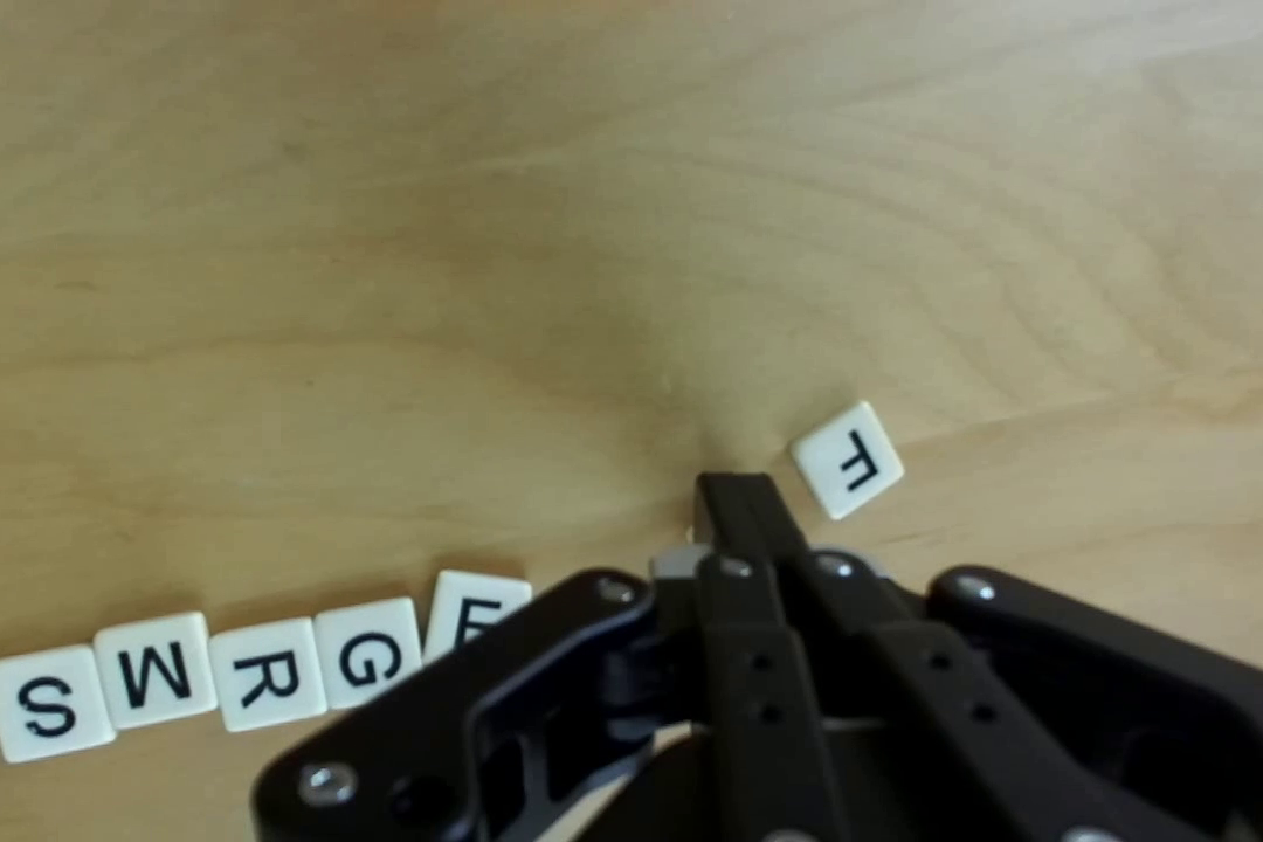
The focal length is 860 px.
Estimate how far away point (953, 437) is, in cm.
18.5
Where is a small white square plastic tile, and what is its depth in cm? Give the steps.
Pixel: (266, 658)
Endpoints: (215, 684), (318, 665)
Size in the image = sqrt((318 - 215)**2 + (684 - 665)**2) = 105 px
True size ~ 1.9 cm
Depth = focal length * true size / size in the image = 860 * 1.9 / 105 = 15.6 cm
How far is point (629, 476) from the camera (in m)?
0.173
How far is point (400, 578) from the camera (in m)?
0.167
